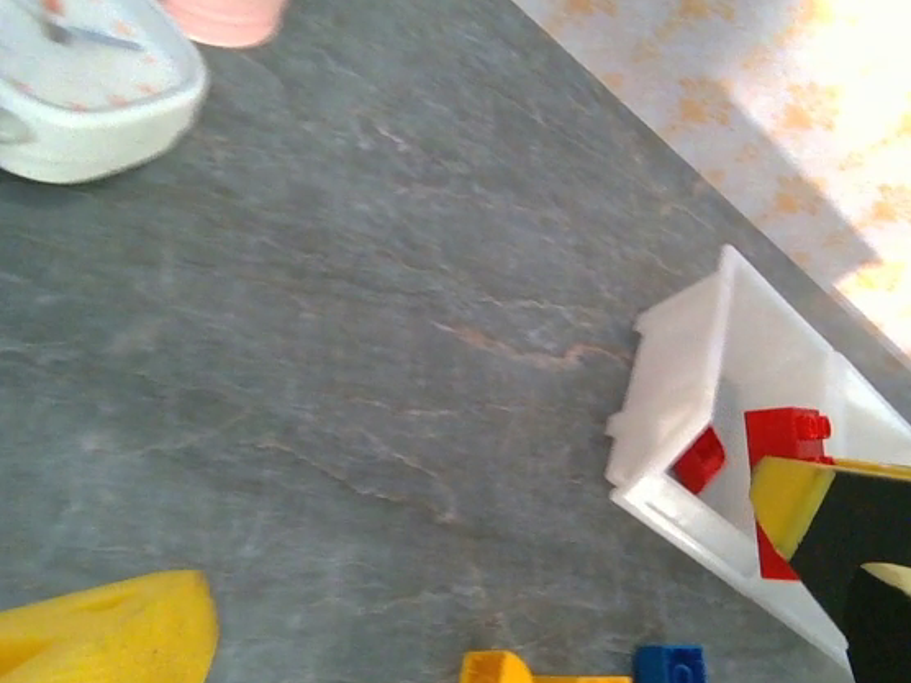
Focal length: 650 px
Is a 36 cm forward movement of the gripper going to undershoot the pink pencil mug at column 223, row 7 with the fingertips? (yes/no) -> no
With the pink pencil mug at column 223, row 7 as the fixed target, is the red lego at column 700, row 462 moved down or up in the image? -> up
hey, in this photo is the pink pencil mug at column 223, row 7 on the left or right side of the red lego at column 700, row 462? -> left
Express, in the camera's frame, the shift needed to bring the small white clock at column 104, row 82 to the location of the red lego at column 700, row 462: left/right, up/down, forward/back. Measure in cm. -> 27.5 cm right, 17.1 cm down, 16.0 cm forward
